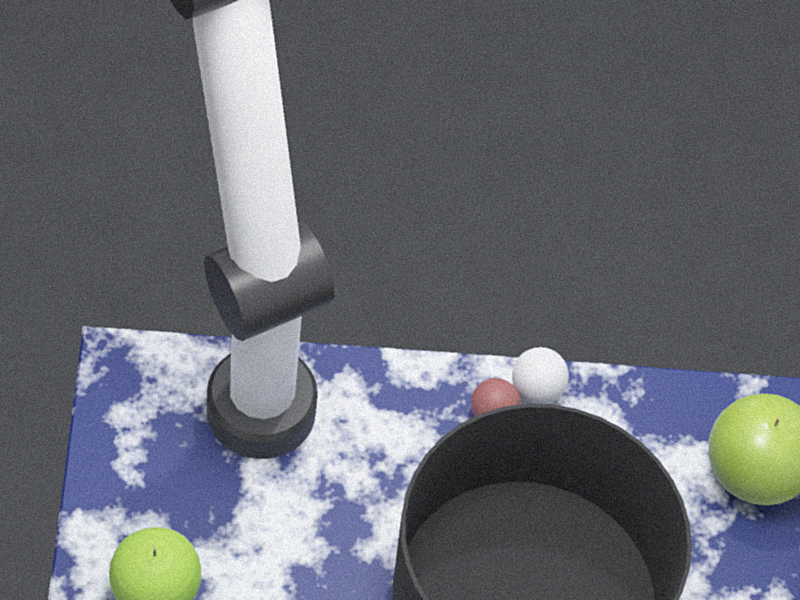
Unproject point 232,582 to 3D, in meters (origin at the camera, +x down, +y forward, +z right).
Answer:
(0.203, 1.657, -0.120)

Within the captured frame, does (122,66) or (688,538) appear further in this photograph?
(122,66)

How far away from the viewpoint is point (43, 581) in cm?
241.7

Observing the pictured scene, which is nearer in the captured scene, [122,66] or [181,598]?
[181,598]

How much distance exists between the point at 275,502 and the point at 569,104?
120.3 centimetres

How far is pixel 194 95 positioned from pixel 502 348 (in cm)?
49.2

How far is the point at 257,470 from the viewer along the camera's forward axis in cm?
170.5

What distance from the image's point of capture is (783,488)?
1675 mm

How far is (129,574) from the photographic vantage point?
159.5 cm

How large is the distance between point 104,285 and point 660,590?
1.113 meters

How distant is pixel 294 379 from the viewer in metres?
1.672

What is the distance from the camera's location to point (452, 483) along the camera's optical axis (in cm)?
167.7

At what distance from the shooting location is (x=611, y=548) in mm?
1690

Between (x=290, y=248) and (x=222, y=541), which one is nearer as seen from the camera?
(x=290, y=248)

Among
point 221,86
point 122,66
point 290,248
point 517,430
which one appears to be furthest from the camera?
point 122,66

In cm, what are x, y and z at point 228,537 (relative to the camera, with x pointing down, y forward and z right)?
(17.3, 167.5, -12.5)

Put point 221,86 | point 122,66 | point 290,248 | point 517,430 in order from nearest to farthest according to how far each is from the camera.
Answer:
point 221,86 < point 290,248 < point 517,430 < point 122,66

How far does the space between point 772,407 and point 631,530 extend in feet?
0.448

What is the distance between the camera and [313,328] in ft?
8.536

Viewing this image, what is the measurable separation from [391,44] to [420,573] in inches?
49.59

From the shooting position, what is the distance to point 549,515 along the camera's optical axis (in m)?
1.700

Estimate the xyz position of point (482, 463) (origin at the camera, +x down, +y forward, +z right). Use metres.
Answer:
(0.119, 1.675, 0.060)

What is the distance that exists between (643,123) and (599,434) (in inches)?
47.46
